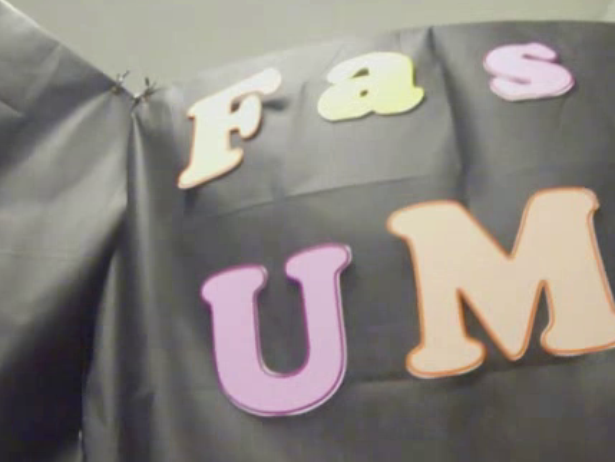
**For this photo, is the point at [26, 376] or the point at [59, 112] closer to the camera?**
the point at [26, 376]

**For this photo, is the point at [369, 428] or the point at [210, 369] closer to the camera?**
the point at [369, 428]

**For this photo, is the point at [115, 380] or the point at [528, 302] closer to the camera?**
the point at [528, 302]

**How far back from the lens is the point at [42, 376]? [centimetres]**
around 76.3 cm

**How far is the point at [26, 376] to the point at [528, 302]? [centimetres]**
around 90.0 cm

